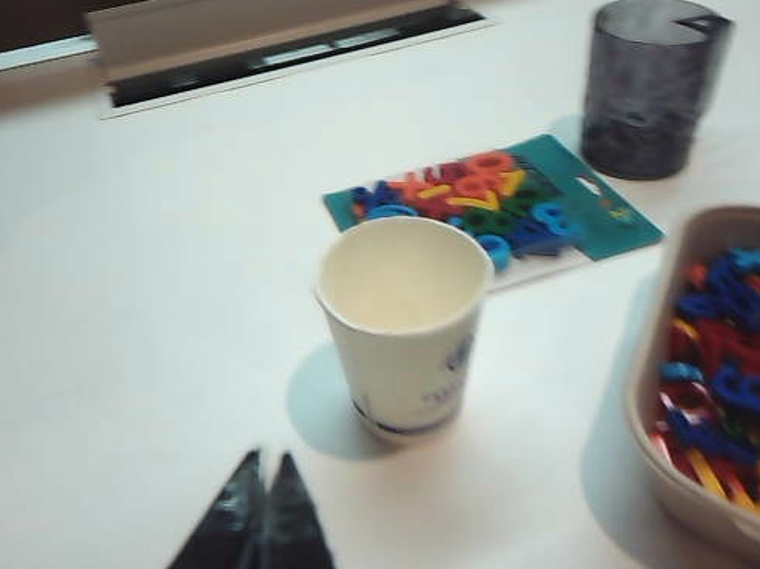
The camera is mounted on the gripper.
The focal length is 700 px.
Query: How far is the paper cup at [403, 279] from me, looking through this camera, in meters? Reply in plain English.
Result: Relative to the camera, the paper cup at [403, 279] sits at a depth of 0.329 meters.
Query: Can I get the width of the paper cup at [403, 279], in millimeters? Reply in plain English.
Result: To fit around the paper cup at [403, 279], the fingers should spread 64 millimeters.
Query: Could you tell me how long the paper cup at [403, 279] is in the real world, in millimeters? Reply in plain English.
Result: Measured along its longest side, the paper cup at [403, 279] is about 98 millimeters.
